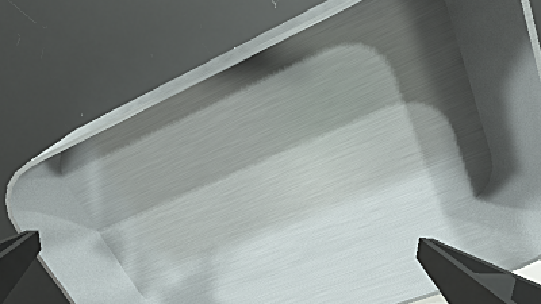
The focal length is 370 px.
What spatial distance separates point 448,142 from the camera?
0.257 m

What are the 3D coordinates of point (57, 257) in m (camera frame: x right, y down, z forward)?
(-0.132, 0.065, 0.210)

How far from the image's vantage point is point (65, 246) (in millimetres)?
221

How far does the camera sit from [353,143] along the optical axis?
9.94 inches

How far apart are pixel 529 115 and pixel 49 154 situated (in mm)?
242

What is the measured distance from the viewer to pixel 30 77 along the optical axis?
22.1 cm

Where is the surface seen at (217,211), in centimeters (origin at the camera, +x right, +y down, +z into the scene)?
(-4.0, 4.3, 26.2)

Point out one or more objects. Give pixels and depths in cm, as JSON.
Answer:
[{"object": "bin", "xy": [309, 172], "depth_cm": 25.7}]

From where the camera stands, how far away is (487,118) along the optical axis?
0.803ft

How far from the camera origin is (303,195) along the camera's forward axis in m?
0.263

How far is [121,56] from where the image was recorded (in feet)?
0.730

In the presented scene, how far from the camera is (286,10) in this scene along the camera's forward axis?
22.3 cm
